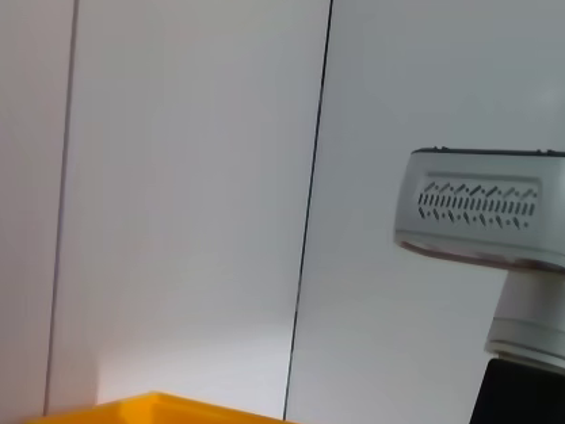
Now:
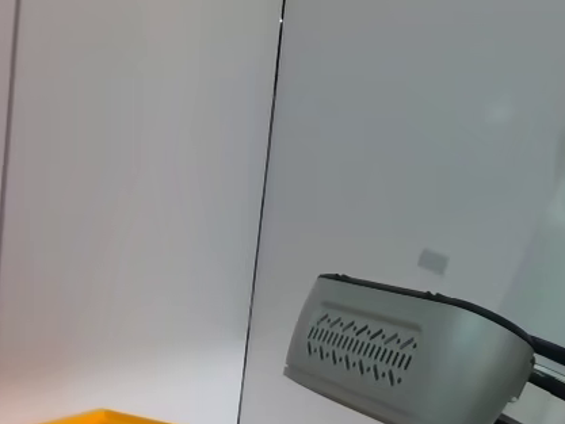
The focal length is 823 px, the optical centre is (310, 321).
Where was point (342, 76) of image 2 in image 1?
[388, 61]
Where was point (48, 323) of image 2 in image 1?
[103, 307]
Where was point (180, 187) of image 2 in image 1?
[229, 174]
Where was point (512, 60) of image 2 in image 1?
[562, 42]
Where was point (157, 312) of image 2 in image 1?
[207, 297]
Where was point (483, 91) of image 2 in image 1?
[532, 74]
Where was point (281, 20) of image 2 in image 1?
[327, 7]
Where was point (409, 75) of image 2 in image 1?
[457, 59]
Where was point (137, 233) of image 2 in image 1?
[188, 220]
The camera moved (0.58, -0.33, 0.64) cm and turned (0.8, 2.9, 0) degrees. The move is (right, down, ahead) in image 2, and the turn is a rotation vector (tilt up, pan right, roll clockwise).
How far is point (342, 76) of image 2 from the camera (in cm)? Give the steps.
Match in image 1: (388, 61)
Lens distortion: small
Corrected for the turn = (388, 61) rotated by (-0.8, -2.9, 0) degrees = (346, 74)
Shift in x = 346 − 342 = 4 px, too small to triangulate
Depth ≈ 88.3 cm
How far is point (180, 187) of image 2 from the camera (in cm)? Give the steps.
Match in image 1: (229, 174)
Lens distortion: small
Corrected for the turn = (229, 174) rotated by (-0.8, -2.9, 0) degrees = (187, 185)
Shift in x = 187 − 180 = 7 px, too small to triangulate
Depth ≈ 74.5 cm
